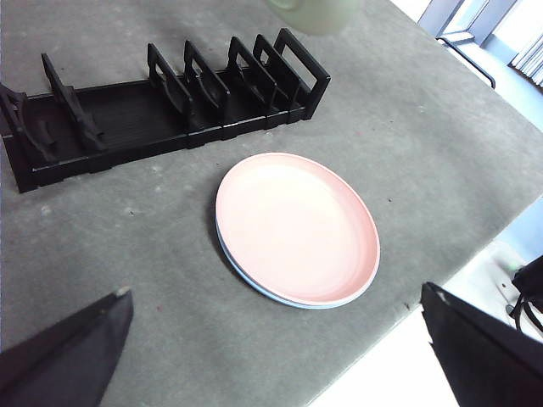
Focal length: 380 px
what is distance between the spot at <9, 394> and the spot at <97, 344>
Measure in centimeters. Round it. 3 centimeters
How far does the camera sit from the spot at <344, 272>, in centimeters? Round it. 44 centimeters
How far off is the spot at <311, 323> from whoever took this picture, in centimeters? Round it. 40 centimeters
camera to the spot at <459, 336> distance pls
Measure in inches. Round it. 4 inches
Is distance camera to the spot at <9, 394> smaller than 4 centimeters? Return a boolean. False
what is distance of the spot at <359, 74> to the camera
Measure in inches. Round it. 29 inches
